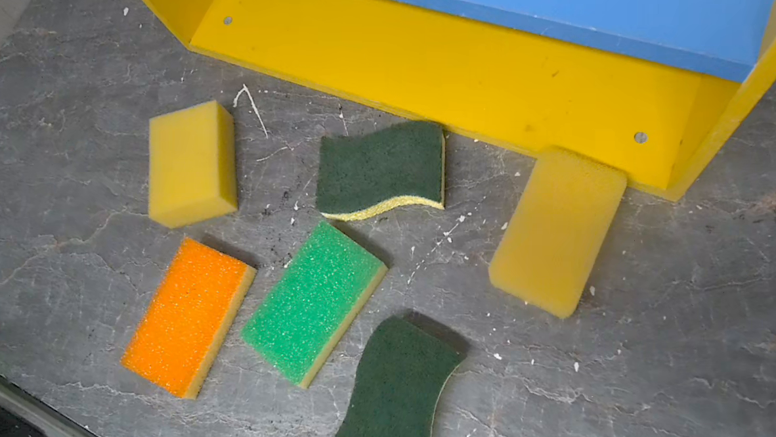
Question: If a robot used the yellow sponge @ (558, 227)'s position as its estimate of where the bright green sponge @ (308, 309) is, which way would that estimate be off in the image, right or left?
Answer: right

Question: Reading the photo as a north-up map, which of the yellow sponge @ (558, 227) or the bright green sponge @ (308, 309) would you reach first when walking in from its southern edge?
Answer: the bright green sponge

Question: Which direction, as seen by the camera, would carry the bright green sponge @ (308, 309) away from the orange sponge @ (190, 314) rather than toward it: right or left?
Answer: right

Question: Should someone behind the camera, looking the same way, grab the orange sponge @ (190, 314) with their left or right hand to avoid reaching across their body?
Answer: left

